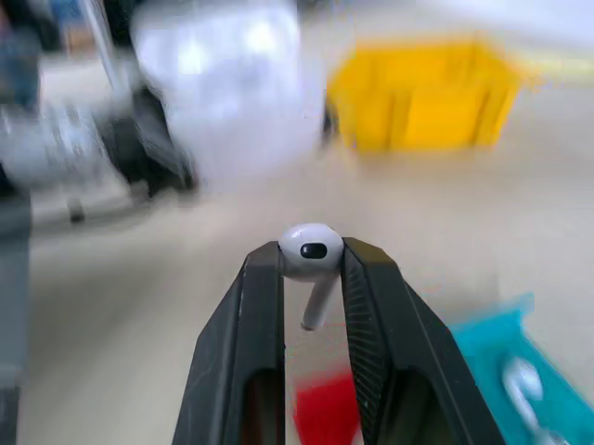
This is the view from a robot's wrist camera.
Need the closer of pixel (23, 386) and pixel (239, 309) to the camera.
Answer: Pixel (239, 309)
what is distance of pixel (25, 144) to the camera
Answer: 225 mm
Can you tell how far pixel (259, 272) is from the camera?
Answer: 76 mm
